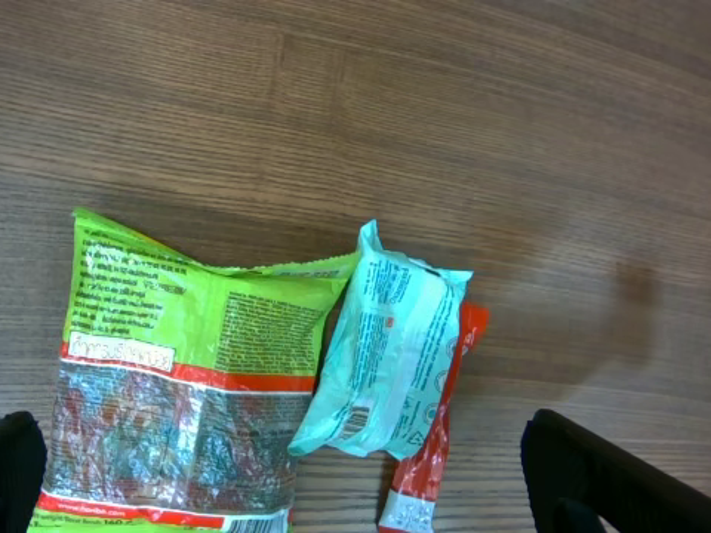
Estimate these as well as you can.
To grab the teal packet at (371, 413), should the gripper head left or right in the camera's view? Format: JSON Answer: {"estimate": "right"}
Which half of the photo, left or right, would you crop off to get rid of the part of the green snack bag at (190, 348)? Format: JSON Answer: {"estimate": "left"}
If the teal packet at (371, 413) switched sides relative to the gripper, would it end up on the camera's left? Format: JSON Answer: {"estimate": "yes"}
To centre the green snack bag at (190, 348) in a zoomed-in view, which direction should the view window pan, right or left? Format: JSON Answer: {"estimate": "left"}
